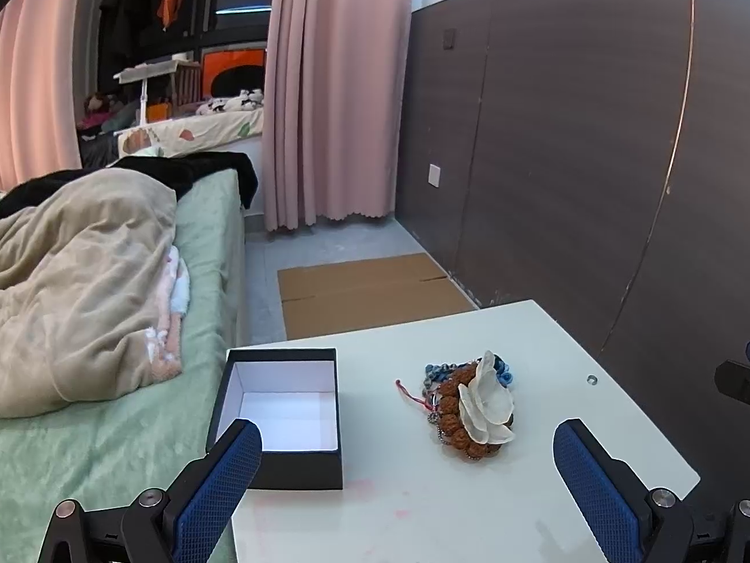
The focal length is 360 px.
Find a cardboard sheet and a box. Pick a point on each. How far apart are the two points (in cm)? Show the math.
Cardboard sheet: at (330, 299), depth ≈ 126.7 cm
Box: at (282, 390), depth ≈ 34.0 cm
Gap in the image plane ≈ 20.3 cm
Depth gap = 126.7 - 34.0 = 92.7 cm
Total distance = √(gap in the image plane² + depth gap²) = √(20.3² + 92.7²) = 94.9 cm
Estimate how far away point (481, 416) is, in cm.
30.0
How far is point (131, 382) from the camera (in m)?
0.31
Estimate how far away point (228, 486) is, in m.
0.08
